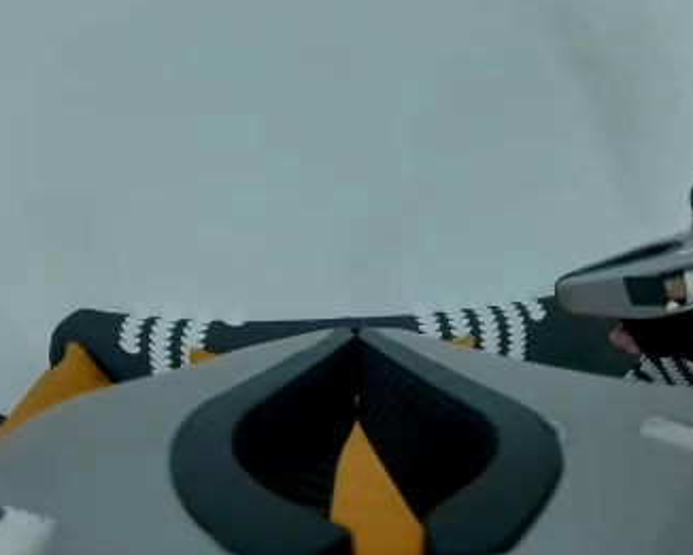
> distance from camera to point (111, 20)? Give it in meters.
approx. 0.372 meters
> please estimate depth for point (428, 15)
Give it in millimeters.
approx. 423 millimeters
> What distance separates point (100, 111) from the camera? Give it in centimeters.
approx. 44.9 centimeters
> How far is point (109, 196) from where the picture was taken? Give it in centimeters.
approx. 52.4 centimeters
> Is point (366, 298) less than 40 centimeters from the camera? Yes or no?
no
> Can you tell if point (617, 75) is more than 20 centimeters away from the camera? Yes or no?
yes
